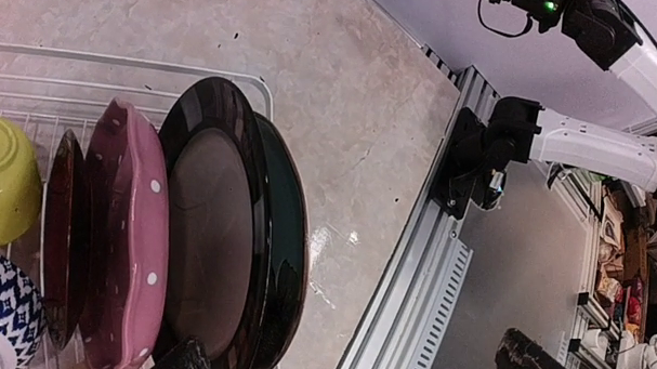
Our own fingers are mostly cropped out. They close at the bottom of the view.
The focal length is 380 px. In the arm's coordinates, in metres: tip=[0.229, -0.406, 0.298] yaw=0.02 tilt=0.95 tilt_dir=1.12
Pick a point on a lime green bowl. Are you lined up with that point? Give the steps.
Lime green bowl: at (20, 179)
Spot straight below the gripper: (243, 330)
Gap right in the image: about -0.151 m
Gap up in the image: about 0.080 m
Image right, in the arm's axes = (cos(yaw), sin(yaw)) = (cos(0.02), sin(0.02)) = (1.000, 0.020)
Image up, in the arm's axes = (-sin(yaw), cos(yaw)) = (-0.020, 1.000)
Move = gap right * image right + gap up * image up = -0.151 * (1.000, 0.020) + 0.080 * (-0.020, 1.000) = (-0.153, 0.077) m
Goal = tip + move = (0.229, -0.406) + (-0.153, 0.077) = (0.076, -0.329) m
Length of the move = sqrt((-0.153)^2 + 0.077^2) = 0.171 m
Lined up (within 0.02 m)? 0.171 >= 0.02, so no
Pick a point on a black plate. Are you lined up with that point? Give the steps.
Black plate: at (210, 137)
Spot straight below the gripper: (243, 330)
Gap right in the image: about -0.016 m
Gap up in the image: about 0.120 m
Image right, in the arm's axes = (cos(yaw), sin(yaw)) = (cos(0.02), sin(0.02)) = (1.000, 0.020)
Image up, in the arm's axes = (-sin(yaw), cos(yaw)) = (-0.020, 1.000)
Move = gap right * image right + gap up * image up = -0.016 * (1.000, 0.020) + 0.120 * (-0.020, 1.000) = (-0.018, 0.120) m
Goal = tip + move = (0.229, -0.406) + (-0.018, 0.120) = (0.211, -0.286) m
Length of the move = sqrt((-0.018)^2 + 0.120^2) = 0.121 m
Lined up (within 0.02 m)? 0.121 >= 0.02, so no
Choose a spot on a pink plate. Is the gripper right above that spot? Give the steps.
Pink plate: at (135, 162)
Spot straight below the gripper: (243, 330)
Gap right in the image: about -0.061 m
Gap up in the image: about 0.077 m
Image right, in the arm's axes = (cos(yaw), sin(yaw)) = (cos(0.02), sin(0.02)) = (1.000, 0.020)
Image up, in the arm's axes = (-sin(yaw), cos(yaw)) = (-0.020, 1.000)
Move = gap right * image right + gap up * image up = -0.061 * (1.000, 0.020) + 0.077 * (-0.020, 1.000) = (-0.063, 0.076) m
Goal = tip + move = (0.229, -0.406) + (-0.063, 0.076) = (0.166, -0.330) m
Length of the move = sqrt((-0.063)^2 + 0.076^2) = 0.099 m
Lined up (within 0.02 m)? 0.099 >= 0.02, so no
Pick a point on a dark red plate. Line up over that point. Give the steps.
Dark red plate: at (68, 198)
Spot straight below the gripper: (243, 330)
Gap right in the image: about -0.100 m
Gap up in the image: about 0.061 m
Image right, in the arm's axes = (cos(yaw), sin(yaw)) = (cos(0.02), sin(0.02)) = (1.000, 0.020)
Image up, in the arm's axes = (-sin(yaw), cos(yaw)) = (-0.020, 1.000)
Move = gap right * image right + gap up * image up = -0.100 * (1.000, 0.020) + 0.061 * (-0.020, 1.000) = (-0.101, 0.059) m
Goal = tip + move = (0.229, -0.406) + (-0.101, 0.059) = (0.128, -0.347) m
Length of the move = sqrt((-0.101)^2 + 0.059^2) = 0.117 m
Lined up before moving (within 0.02 m)? 0.117 >= 0.02, so no
